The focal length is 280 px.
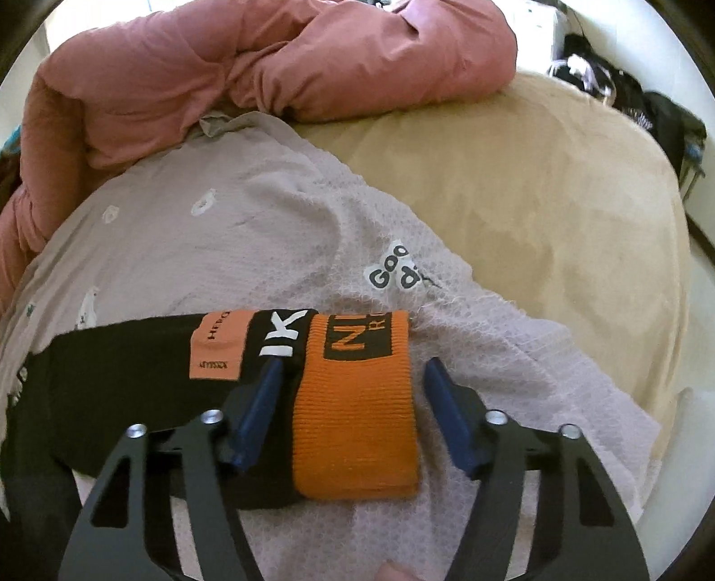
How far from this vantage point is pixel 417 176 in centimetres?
22.3

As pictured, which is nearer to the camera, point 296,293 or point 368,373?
point 368,373

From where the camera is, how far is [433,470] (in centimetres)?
9.5

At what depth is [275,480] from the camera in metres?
0.09

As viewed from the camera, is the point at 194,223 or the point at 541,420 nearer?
the point at 541,420

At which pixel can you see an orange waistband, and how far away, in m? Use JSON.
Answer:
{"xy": [357, 416], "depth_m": 0.097}

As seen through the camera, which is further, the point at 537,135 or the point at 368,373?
the point at 537,135

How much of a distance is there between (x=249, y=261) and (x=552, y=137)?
15.58 inches

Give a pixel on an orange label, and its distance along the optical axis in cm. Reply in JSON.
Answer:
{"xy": [216, 353], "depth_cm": 13.5}

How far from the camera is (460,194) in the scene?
0.20 m

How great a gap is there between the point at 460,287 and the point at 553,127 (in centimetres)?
36.4

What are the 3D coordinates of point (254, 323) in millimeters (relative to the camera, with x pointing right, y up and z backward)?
(-56, -18, -141)

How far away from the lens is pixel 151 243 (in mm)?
229

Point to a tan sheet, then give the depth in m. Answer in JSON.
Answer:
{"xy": [537, 214], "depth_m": 0.182}

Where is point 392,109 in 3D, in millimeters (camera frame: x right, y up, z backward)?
(46, 238, -305)

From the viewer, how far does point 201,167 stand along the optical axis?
0.969 feet

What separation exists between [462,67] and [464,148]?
0.500ft

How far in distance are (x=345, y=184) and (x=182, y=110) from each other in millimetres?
344

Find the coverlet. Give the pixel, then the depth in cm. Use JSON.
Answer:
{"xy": [249, 250], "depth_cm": 19.1}

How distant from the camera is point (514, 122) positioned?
286mm

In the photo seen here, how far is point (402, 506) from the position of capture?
0.288ft
